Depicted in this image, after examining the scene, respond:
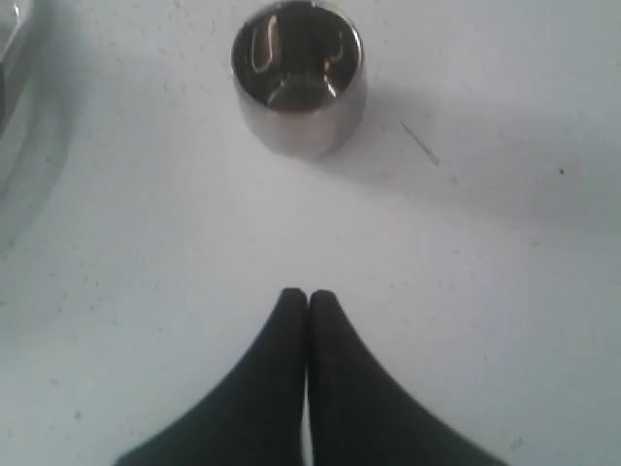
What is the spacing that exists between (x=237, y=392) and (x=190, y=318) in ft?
0.615

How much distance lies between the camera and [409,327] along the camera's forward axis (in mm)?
248

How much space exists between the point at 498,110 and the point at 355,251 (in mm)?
121

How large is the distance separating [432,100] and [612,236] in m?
0.123

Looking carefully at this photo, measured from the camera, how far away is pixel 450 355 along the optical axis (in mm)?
243

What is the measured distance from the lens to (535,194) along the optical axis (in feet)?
0.875

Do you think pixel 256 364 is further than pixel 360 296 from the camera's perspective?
No

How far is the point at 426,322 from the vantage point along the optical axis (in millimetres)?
249

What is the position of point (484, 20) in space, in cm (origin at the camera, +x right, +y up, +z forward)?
(11.0, 12.1, 30.4)

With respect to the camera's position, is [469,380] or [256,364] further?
[469,380]

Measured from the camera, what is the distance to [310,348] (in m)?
0.096

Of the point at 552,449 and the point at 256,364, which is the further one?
the point at 552,449

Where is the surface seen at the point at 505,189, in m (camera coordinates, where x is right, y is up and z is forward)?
(0.109, 0.013, 0.268)

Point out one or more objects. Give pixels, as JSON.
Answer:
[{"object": "small steel cup", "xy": [298, 79]}]

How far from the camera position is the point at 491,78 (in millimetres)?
291

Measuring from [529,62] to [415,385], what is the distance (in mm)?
202

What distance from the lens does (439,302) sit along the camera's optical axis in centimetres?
25.1

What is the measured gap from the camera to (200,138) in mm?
285
